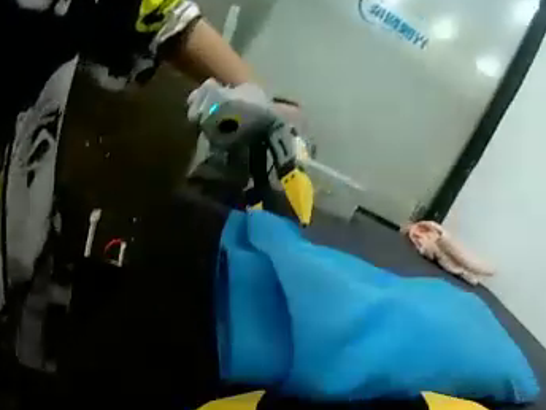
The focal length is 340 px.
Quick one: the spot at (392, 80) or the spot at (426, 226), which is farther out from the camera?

the spot at (392, 80)

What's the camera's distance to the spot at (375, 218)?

1039 mm

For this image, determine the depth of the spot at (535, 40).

793 mm

